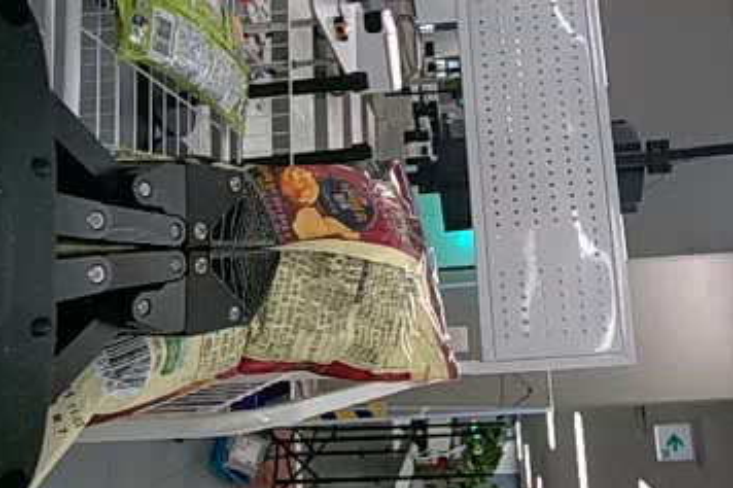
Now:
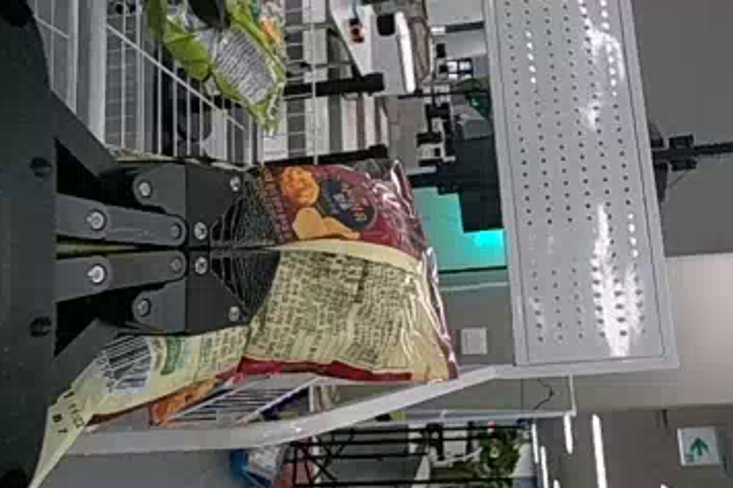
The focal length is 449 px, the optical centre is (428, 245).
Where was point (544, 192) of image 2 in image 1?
[512, 195]
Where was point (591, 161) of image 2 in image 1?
[558, 165]
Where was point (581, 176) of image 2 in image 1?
[548, 179]
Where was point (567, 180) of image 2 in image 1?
[534, 183]
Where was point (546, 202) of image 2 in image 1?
[514, 204]
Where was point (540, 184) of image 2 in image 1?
[508, 187]
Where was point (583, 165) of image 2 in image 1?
[550, 169]
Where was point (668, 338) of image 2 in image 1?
[627, 336]
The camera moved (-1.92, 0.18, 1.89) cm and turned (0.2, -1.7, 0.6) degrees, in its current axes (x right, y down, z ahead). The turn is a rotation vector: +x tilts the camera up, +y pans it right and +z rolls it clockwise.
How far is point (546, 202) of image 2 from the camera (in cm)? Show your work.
Same point in image 1: (514, 204)
Lens distortion: small
Without the rotation = (514, 204) rotated by (-0.2, 1.7, -0.6) degrees = (527, 204)
Shift in x = 527 - 546 = -19 px
Pixels from centre = 527 - 428 = 99 px
Depth = (focal length · move right - pixels from centre · move ahead) / shift = (449 · (-1.92) - 99 · 1.89) / (-19) = (-862.08 - 187.11) / (-19) = -1049.19 / (-19) = 55.2 cm
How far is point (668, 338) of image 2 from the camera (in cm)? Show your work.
Same point in image 1: (627, 336)
Lens distortion: small
Without the rotation = (627, 336) rotated by (-0.2, 1.7, -0.6) degrees = (644, 337)
Shift in x = 644 - 668 = -24 px
Pixels from centre = 644 - 428 = 216 px
Depth = (focal length · move right - pixels from centre · move ahead) / shift = (449 · (-1.92) - 216 · 1.89) / (-24) = (-862.08 - 408.24) / (-24) = -1270.32 / (-24) = 52.9 cm
